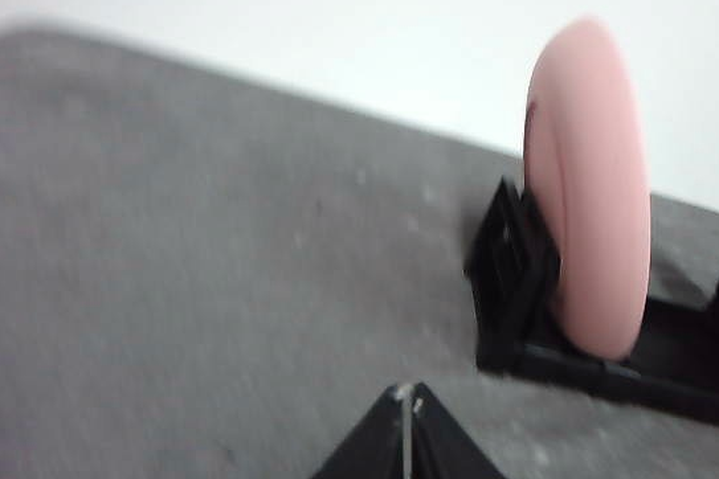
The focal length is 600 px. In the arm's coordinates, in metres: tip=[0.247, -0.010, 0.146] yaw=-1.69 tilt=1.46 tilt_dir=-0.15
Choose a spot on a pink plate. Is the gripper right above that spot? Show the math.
Pink plate: at (591, 185)
Going straight down, the gripper lands: below the image
Error right in the image ≈ 0.083 m
Error up in the image ≈ 0.164 m
Image right, in the arm's axes = (cos(yaw), sin(yaw)) = (cos(-1.69), sin(-1.69)) = (-0.119, -0.993)
Image up, in the arm's axes = (-sin(yaw), cos(yaw)) = (0.993, -0.119)
Move = error right · image right + error up · image up = 0.083 · (-0.119, -0.993) + 0.164 · (0.993, -0.119) = (0.153, -0.102) m
Goal = tip + move = (0.247, -0.010) + (0.153, -0.102) = (0.400, -0.112) m
Distance to move = √(0.153² + (-0.102)²) = 0.184 m
Lined up (within 0.02 m)? 0.184 ≥ 0.02, so no
